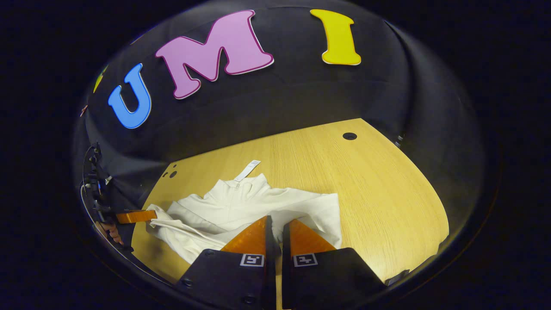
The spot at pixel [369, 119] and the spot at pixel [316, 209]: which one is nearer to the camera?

The spot at pixel [316, 209]

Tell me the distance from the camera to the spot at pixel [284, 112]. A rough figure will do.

518 millimeters

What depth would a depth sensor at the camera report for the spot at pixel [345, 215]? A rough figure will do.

254 millimeters

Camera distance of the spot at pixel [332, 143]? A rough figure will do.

481 millimeters

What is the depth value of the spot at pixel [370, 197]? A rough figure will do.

268 millimeters

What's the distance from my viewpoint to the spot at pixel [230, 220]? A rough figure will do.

307 millimeters

